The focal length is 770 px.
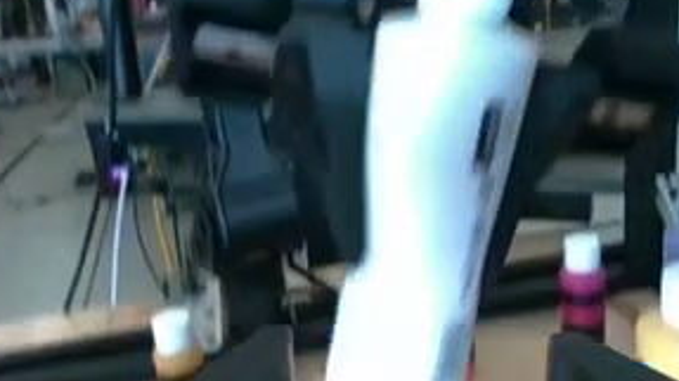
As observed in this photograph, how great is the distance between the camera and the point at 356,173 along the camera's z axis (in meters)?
0.24

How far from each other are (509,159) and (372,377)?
0.267 feet

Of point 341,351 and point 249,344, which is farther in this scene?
point 341,351

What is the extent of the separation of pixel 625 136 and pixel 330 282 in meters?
0.47

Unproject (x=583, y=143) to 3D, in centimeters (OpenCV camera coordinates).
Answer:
(9.7, -1.9, 30.5)

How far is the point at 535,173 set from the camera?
0.826 ft

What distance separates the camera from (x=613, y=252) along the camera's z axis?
731mm

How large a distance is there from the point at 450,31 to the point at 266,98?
0.09 m

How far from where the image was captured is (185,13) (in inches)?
10.26

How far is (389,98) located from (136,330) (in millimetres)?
535

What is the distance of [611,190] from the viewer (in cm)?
81.6

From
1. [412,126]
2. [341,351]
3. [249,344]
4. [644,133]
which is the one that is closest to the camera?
[249,344]

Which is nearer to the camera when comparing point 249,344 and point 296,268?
point 249,344

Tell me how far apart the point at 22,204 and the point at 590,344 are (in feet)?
14.68

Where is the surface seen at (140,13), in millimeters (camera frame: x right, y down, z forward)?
(-292, -260, 1143)

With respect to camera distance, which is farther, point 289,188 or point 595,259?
point 289,188

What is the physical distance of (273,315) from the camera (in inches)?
25.66

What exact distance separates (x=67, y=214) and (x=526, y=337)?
3.63 meters

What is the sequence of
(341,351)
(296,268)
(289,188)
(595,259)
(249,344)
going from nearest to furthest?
1. (249,344)
2. (341,351)
3. (595,259)
4. (289,188)
5. (296,268)

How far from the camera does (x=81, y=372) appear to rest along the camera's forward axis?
2.084 ft

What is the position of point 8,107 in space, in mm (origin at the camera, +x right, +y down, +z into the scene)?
(-2156, -535, 5041)

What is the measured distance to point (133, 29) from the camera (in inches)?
45.18

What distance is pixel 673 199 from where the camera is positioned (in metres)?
0.66
